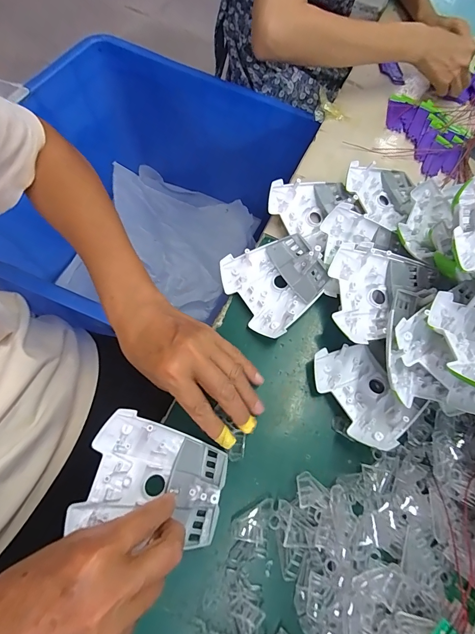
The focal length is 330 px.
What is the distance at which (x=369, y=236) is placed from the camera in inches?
14.55

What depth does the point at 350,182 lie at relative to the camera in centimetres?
40.2

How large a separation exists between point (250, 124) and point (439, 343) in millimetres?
555

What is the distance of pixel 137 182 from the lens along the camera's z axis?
2.497ft

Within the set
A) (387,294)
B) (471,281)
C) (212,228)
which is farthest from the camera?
(212,228)

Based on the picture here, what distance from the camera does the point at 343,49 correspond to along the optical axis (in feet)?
1.367

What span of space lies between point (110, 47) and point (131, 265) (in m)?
0.549

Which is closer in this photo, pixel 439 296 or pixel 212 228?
pixel 439 296

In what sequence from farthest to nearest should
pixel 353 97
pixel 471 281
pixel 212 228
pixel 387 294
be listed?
pixel 212 228
pixel 353 97
pixel 387 294
pixel 471 281

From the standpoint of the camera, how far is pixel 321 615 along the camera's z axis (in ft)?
0.885

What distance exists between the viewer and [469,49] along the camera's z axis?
42.4 centimetres

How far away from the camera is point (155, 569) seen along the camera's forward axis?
9.14 inches

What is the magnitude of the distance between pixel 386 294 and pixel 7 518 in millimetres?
430

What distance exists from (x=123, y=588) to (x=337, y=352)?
9.39 inches

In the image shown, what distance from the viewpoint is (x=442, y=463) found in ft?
0.932

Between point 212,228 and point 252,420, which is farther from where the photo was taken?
point 212,228

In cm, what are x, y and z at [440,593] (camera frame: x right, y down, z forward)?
(15.8, 21.0, 26.4)

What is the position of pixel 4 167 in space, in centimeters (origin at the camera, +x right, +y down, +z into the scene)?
(-20.3, -13.4, 30.8)

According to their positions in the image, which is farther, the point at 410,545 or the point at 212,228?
the point at 212,228

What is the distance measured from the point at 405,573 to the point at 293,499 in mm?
97

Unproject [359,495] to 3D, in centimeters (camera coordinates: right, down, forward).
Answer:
(10.8, 15.3, 30.0)

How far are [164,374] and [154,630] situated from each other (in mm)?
183

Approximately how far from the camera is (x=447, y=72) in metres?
0.443
